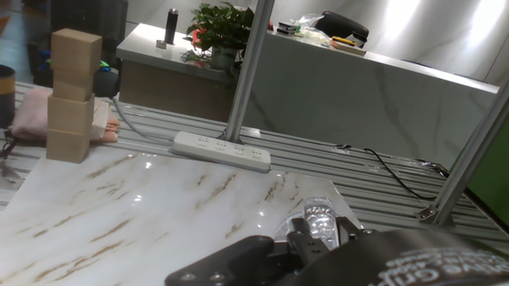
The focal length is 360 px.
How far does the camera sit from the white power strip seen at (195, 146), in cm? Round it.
roughly 79 centimeters
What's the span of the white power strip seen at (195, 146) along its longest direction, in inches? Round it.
roughly 9 inches
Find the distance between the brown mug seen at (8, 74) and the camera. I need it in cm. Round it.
roughly 68 centimeters
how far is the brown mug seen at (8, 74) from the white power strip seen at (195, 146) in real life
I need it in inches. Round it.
roughly 15 inches
